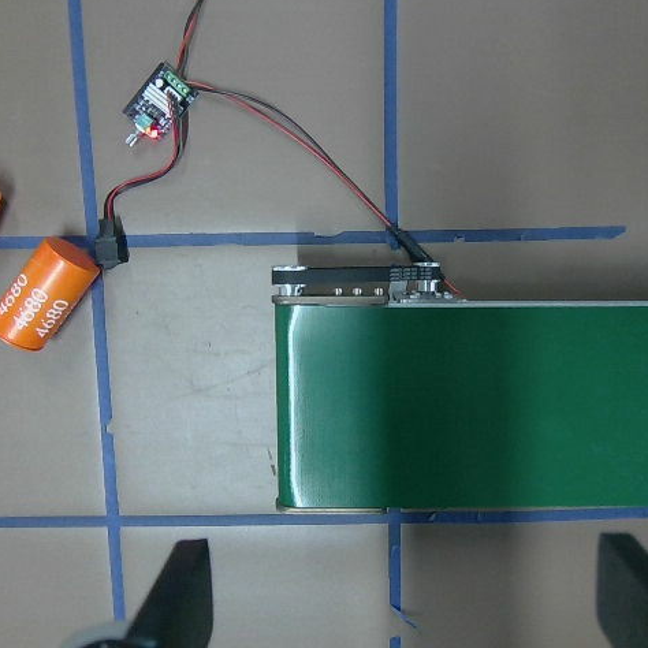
Which way should the gripper move sideways to bump into the black connector at <110, 244>, right or left, from the camera's view?
a) right b) left
-> b
Would the black connector at <110, 244> get closer to the centre if the camera's view shifted left?
a) yes b) no
-> a
